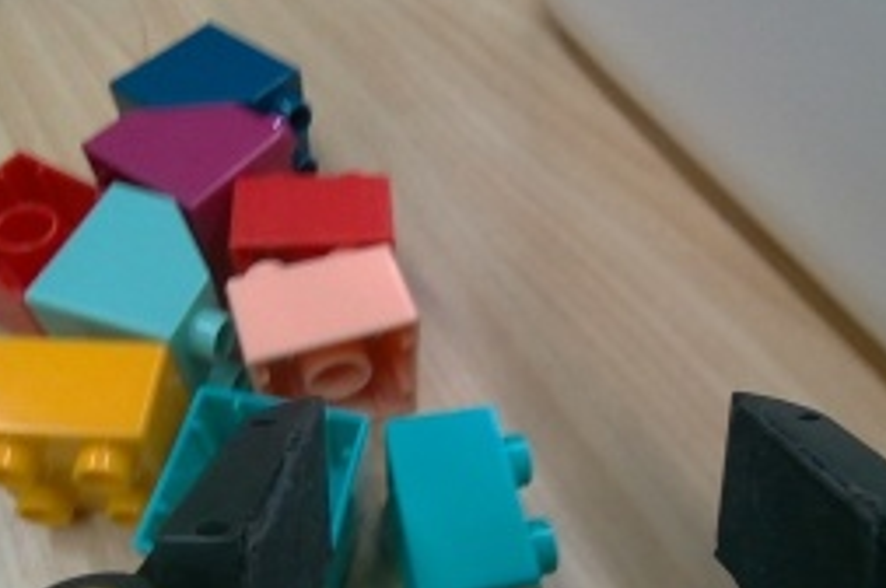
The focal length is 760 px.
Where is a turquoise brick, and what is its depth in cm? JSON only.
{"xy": [478, 551], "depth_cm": 11.4}
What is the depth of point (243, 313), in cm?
13.5
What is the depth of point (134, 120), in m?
0.16
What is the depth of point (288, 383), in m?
0.14
